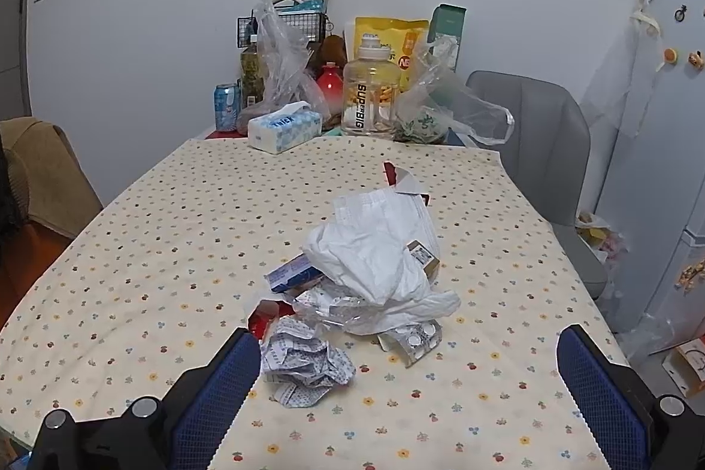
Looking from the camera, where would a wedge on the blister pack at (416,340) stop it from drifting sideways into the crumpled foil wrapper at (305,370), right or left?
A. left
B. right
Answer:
A.
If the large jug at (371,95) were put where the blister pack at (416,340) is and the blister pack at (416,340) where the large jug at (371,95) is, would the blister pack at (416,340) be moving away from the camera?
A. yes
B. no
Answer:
A.
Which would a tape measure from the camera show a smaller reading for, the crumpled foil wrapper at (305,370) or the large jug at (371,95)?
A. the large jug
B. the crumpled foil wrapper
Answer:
B.
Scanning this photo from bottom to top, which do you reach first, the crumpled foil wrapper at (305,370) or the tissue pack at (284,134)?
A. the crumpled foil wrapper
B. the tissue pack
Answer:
A.
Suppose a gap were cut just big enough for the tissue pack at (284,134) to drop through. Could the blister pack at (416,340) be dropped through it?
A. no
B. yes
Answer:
B.
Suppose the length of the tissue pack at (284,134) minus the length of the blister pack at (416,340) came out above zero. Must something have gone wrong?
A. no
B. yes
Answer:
A.
